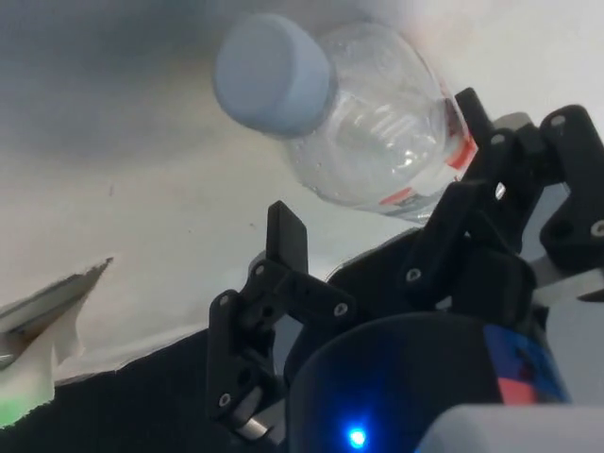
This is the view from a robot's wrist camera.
On the horizontal interval spanning the centers of the cap at column 274, row 70 and the bottle at column 372, row 131, which end, right or left, is the bottle at column 372, row 131 at?
(1) left
(2) right
(2) right
Which direction, left or right, must x grow across the image so that the bottle at column 372, row 131 gets a larger x than the cap at column 274, row 70?
(1) left
(2) right
(2) right
